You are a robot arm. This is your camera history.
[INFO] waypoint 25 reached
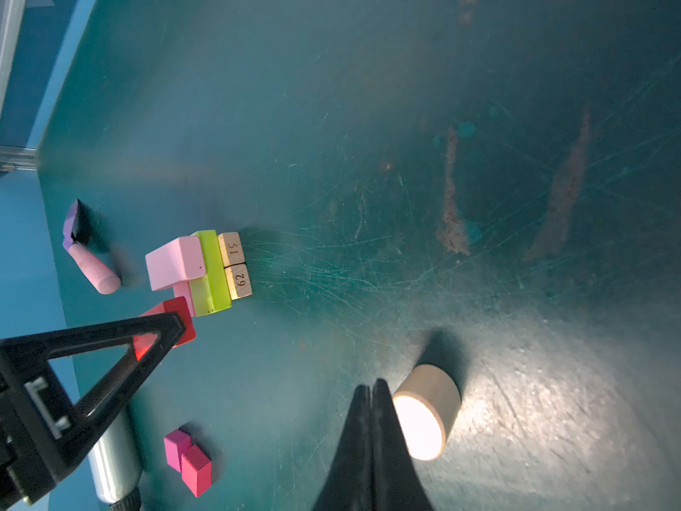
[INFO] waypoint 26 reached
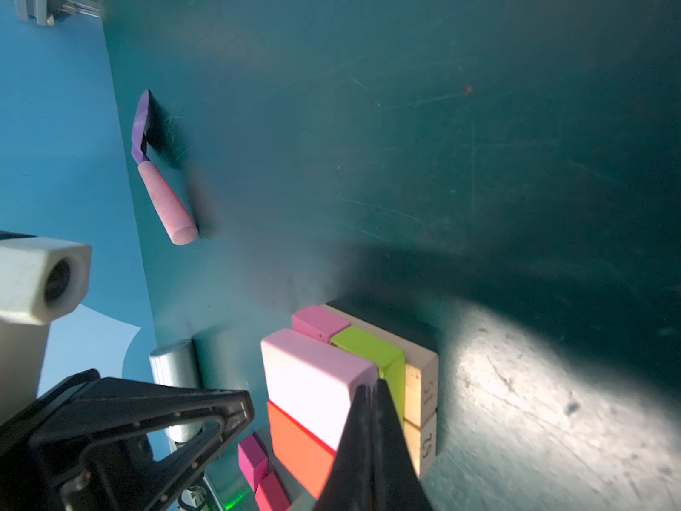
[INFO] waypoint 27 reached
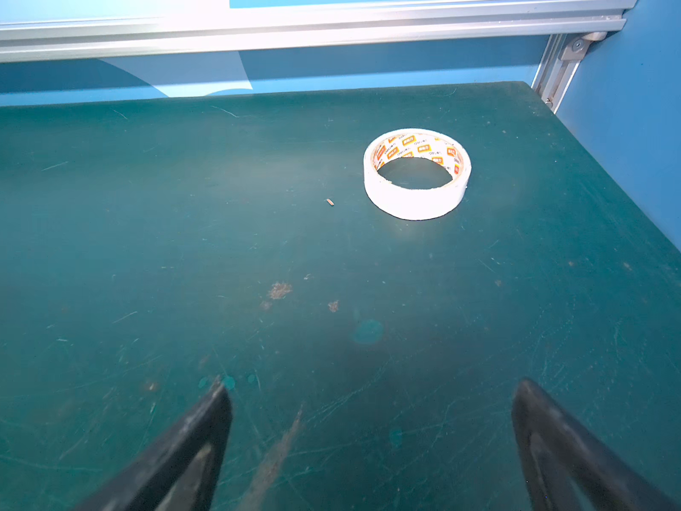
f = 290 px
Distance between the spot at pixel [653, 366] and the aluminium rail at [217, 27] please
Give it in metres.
Approx. 0.454 meters.
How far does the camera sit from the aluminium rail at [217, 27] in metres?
Approx. 0.307 meters.
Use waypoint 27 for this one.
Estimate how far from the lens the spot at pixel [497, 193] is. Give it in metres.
Approx. 0.241 meters.
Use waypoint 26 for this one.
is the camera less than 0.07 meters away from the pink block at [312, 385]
No.
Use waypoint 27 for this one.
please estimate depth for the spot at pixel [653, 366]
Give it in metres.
Approx. 0.155 meters.
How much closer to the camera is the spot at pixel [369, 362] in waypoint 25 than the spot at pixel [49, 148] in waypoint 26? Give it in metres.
0.317 meters.
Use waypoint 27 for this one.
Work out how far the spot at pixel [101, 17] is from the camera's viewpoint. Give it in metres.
Approx. 0.326 meters.
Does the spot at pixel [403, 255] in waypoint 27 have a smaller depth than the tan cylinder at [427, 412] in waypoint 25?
No.
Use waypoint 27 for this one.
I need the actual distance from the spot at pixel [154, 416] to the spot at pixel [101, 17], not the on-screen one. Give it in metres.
Approx. 0.401 meters.
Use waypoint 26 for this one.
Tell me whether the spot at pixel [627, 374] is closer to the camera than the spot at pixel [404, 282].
Yes.
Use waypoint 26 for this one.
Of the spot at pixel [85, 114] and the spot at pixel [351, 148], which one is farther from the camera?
The spot at pixel [85, 114].
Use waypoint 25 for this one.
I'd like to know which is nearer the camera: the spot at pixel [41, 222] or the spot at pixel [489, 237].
The spot at pixel [489, 237].
